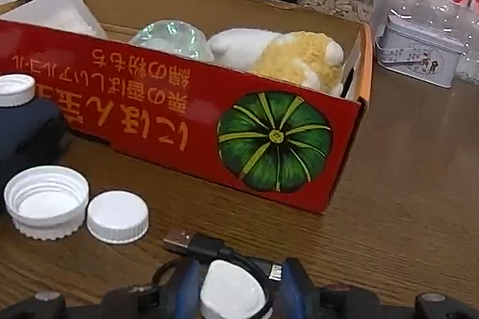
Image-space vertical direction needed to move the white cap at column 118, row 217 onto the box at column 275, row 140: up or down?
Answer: Up
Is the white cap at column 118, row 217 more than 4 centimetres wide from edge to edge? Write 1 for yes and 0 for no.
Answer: 0
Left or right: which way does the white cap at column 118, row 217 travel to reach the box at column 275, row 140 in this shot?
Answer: Right
